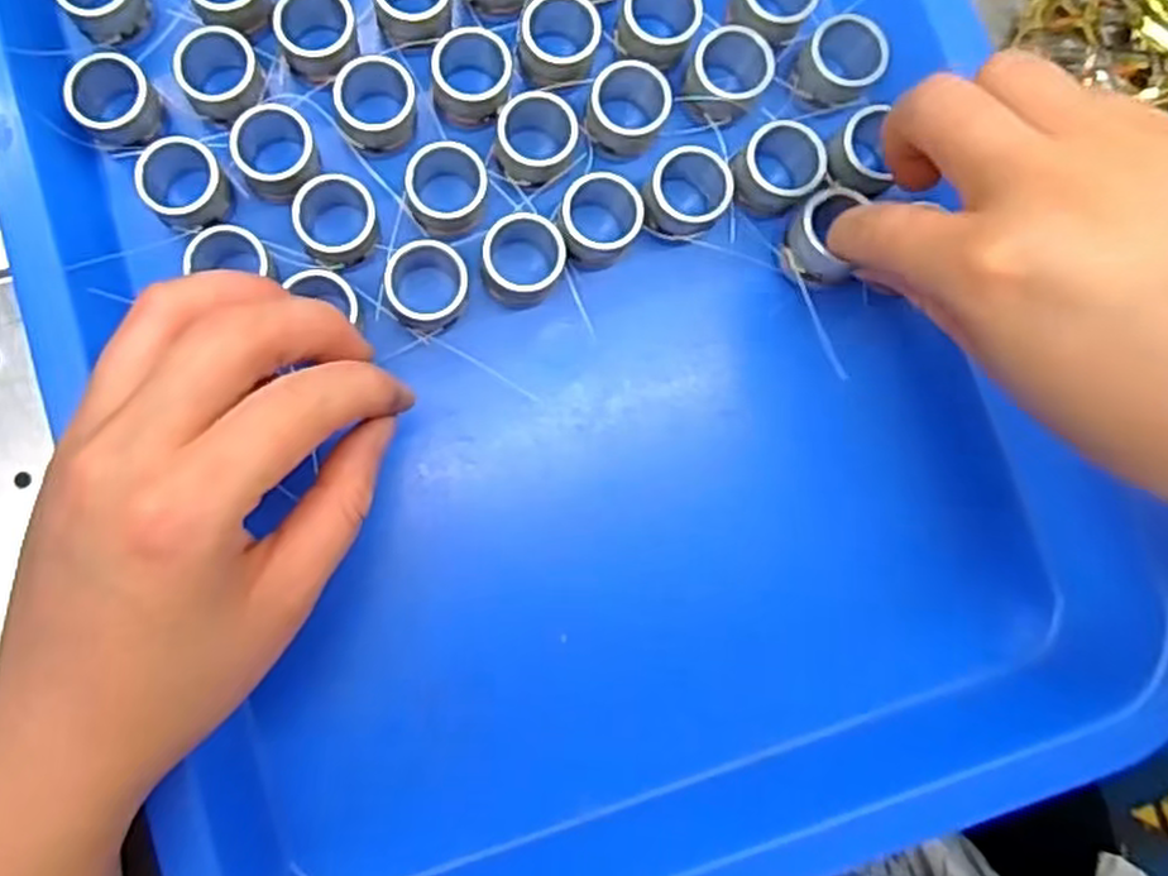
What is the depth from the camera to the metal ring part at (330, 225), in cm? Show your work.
Edges: (335, 173), (335, 266)
True size across the line of sight ≈ 2.9 cm
Apparent size = 266 - 173 = 93 px
Focal length ≈ 900 px
Depth = focal length · true size / apparent size = 900 · 2.9 / 93 = 28.1 cm
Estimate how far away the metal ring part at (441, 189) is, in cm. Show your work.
Edges: (446, 141), (446, 237)
True size across the line of sight ≈ 3.0 cm
Apparent size = 237 - 141 = 96 px
Depth = focal length · true size / apparent size = 900 · 3.0 / 96 = 28.1 cm
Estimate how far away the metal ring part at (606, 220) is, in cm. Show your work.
Edges: (600, 172), (600, 267)
True size across the line of sight ≈ 3.0 cm
Apparent size = 267 - 172 = 95 px
Depth = focal length · true size / apparent size = 900 · 3.0 / 95 = 28.4 cm
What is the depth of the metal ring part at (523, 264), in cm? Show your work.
Edges: (523, 212), (523, 305)
True size across the line of sight ≈ 2.9 cm
Apparent size = 305 - 212 = 93 px
Depth = focal length · true size / apparent size = 900 · 2.9 / 93 = 28.1 cm
